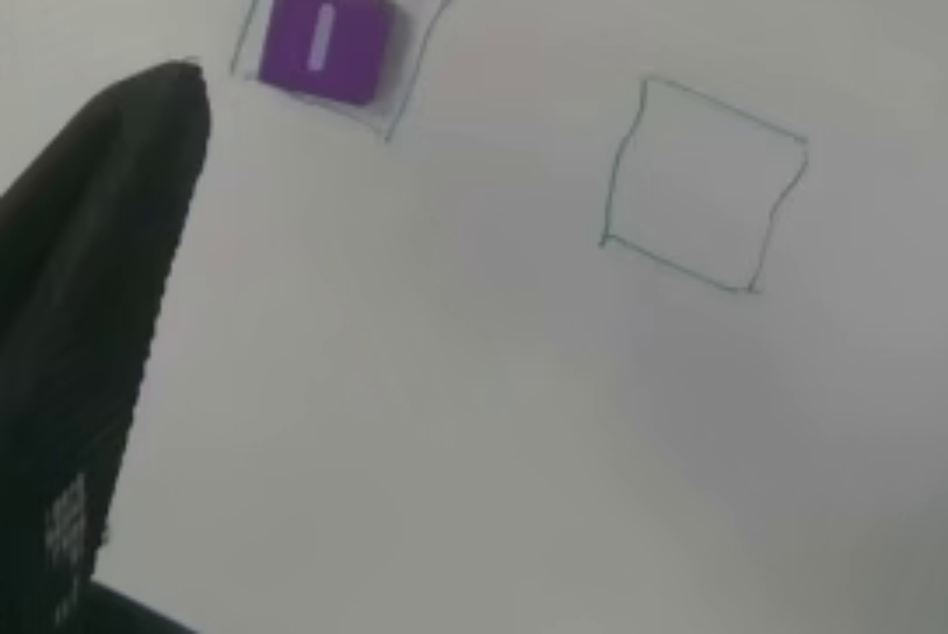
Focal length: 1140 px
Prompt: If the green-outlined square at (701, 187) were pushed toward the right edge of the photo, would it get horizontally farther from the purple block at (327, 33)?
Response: yes

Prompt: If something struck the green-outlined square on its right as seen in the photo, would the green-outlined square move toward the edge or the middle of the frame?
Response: the middle

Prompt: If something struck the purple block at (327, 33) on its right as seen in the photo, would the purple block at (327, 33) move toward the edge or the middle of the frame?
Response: the edge

